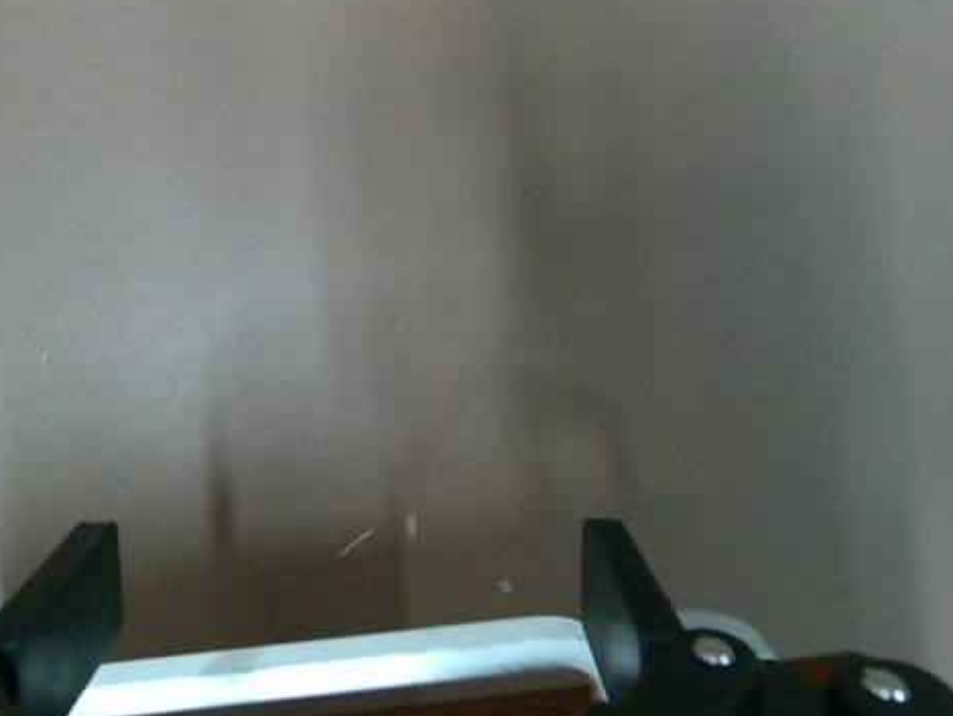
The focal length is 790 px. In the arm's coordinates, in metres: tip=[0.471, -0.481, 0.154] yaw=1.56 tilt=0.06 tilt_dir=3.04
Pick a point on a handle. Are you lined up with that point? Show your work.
Handle: at (354, 672)
Where the gripper would land: (375, 379)
Error right in the image ≈ -0.002 m
Error up in the image ≈ -0.052 m
Image right, in the arm's axes = (cos(yaw), sin(yaw)) = (cos(1.56), sin(1.56)) = (0.011, 1.000)
Image up, in the arm's axes = (-sin(yaw), cos(yaw)) = (-1.000, 0.011)
Move = error right × image right + error up × image up = -0.002 × (0.011, 1.000) + (-0.052) × (-1.000, 0.011) = (0.052, -0.003) m
New position = tip + move = (0.471, -0.481) + (0.052, -0.003) = (0.523, -0.484) m
Distance to move = √(0.052² + (-0.003)²) = 0.052 m
Lined up (within 0.02 m)? 0.052 ≥ 0.02, so no
